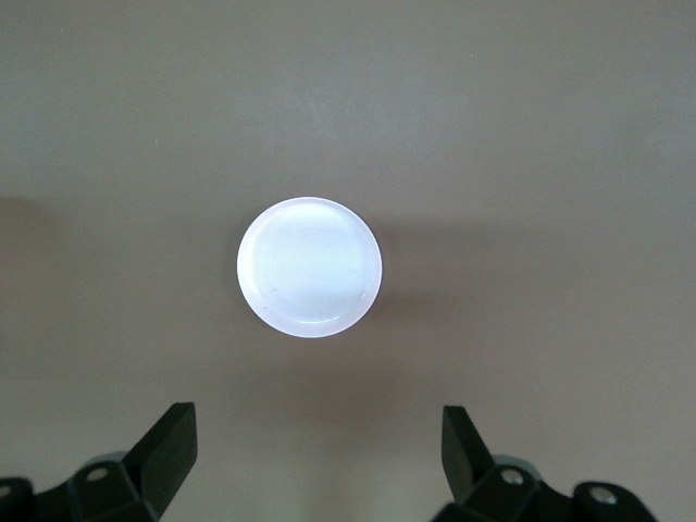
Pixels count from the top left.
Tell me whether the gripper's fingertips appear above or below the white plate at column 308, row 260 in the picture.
below

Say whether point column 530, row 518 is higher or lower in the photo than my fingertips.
lower

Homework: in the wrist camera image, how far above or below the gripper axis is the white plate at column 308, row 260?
up by 1.8 centimetres

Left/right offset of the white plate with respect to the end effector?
left by 4.1 centimetres

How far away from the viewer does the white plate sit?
55.1 centimetres

